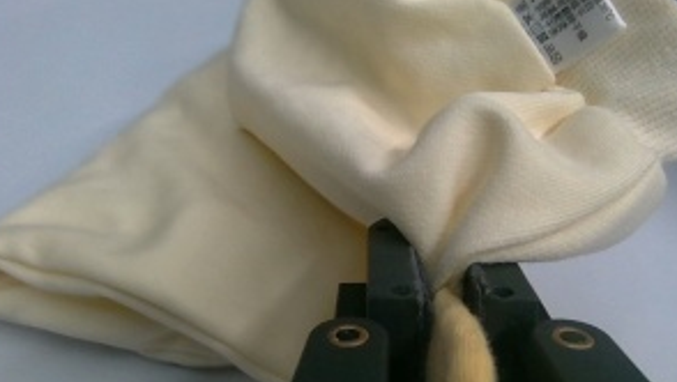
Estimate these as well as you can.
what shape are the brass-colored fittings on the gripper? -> Round rings
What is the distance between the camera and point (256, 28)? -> approx. 15.6 cm
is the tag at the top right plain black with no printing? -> No, the tag is white with dark printing on it.
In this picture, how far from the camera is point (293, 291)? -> approx. 13.6 cm
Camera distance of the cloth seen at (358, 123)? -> approx. 12.6 cm
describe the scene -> A dark gripper at the bottom of the frame is pinching a fold of cream fabric. The rest of the fabric is bunched up and spread across a pale, plain surface, with a printed tag near the top right.
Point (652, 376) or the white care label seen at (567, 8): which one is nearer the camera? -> the white care label seen at (567, 8)
